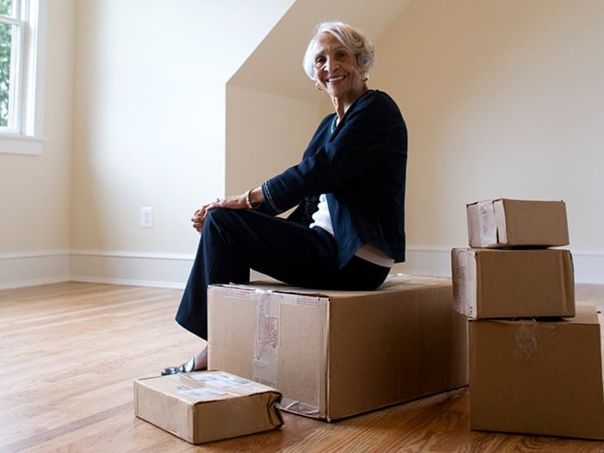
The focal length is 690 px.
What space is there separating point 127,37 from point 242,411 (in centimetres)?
320

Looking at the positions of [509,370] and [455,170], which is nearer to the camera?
[509,370]

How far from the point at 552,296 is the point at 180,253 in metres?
2.73

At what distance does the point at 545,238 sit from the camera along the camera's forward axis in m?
1.44

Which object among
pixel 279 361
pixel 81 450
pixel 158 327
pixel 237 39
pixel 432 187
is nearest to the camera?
pixel 81 450

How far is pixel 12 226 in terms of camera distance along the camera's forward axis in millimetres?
3965

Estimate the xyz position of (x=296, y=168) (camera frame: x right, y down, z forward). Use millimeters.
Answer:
(-13, -141, 1681)

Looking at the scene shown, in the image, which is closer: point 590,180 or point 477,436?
point 477,436

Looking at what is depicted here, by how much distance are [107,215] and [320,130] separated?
2.54m

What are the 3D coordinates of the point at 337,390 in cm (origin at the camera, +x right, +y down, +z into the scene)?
(8, 36, 150)

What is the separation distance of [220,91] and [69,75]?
1.19m

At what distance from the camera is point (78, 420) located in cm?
149

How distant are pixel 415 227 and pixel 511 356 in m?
3.00

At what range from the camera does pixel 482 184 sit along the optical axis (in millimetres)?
4185

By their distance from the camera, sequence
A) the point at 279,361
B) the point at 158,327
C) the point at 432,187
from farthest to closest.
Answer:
the point at 432,187 → the point at 158,327 → the point at 279,361

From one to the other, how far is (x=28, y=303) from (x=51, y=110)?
54.9 inches

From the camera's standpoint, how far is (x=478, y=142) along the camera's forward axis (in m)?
4.20

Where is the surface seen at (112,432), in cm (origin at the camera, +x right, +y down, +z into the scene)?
(-39, 42, 141)

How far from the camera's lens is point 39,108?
4.09 meters

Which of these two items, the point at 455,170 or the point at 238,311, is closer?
the point at 238,311

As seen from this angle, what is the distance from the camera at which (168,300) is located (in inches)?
134

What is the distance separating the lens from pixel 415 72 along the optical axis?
4.38 metres

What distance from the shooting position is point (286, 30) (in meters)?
3.68
